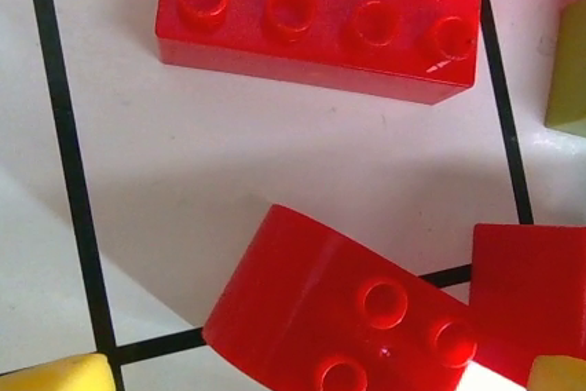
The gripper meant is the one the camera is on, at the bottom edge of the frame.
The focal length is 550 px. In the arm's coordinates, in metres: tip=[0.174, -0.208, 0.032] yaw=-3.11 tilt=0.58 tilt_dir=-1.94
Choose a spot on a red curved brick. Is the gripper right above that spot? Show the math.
Red curved brick: pixel (341, 332)
Where the gripper would land: (319, 381)
Error right in the picture ≈ 0.004 m
Error up in the picture ≈ 0.008 m
Picture right, in the arm's axes = (cos(yaw), sin(yaw)) = (cos(-3.11), sin(-3.11)) = (-1.000, -0.032)
Picture up, in the arm's axes = (-sin(yaw), cos(yaw)) = (0.032, -1.000)
Move = error right × picture right + error up × picture up = 0.004 × (-1.000, -0.032) + 0.008 × (0.032, -1.000) = (-0.004, -0.008) m
New position = tip + move = (0.174, -0.208) + (-0.004, -0.008) = (0.170, -0.216) m
Length of the move = √((-0.004)² + (-0.008)²) = 0.009 m
Lined up (within 0.02 m)? 0.009 < 0.02, so yes
